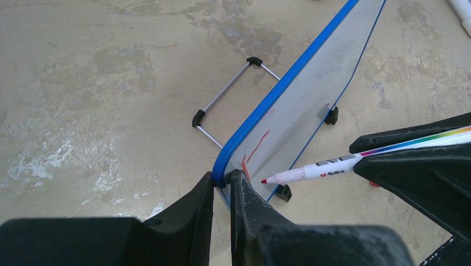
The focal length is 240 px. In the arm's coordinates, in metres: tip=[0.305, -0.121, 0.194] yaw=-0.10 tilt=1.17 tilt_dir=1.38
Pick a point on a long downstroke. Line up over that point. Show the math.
Long downstroke: pixel (256, 150)
Going straight down, the gripper lands at: (226, 174)
Offset right in the image: about 0.019 m
Offset up in the image: about 0.016 m
Image right, in the arm's axes = (cos(yaw), sin(yaw)) = (cos(-0.10), sin(-0.10)) = (0.995, -0.100)
Image up, in the arm's axes = (-sin(yaw), cos(yaw)) = (0.100, 0.995)
Move = offset right * image right + offset up * image up = 0.019 * (0.995, -0.100) + 0.016 * (0.100, 0.995) = (0.021, 0.014) m
Target = tip + move = (0.305, -0.121) + (0.021, 0.014) = (0.326, -0.107) m
Distance to move = sqrt(0.021^2 + 0.014^2) = 0.025 m
Lined up already (within 0.02 m)? 0.025 >= 0.02, so no
